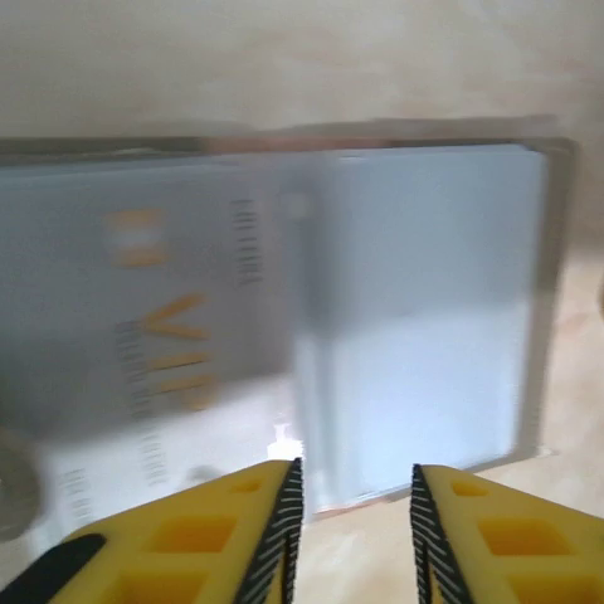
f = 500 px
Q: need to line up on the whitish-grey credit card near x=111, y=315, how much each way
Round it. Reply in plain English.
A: The move is 5 centimetres left and 2 centimetres up.
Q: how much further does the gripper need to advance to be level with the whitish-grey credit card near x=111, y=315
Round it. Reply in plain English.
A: That'd be 3 centimetres.
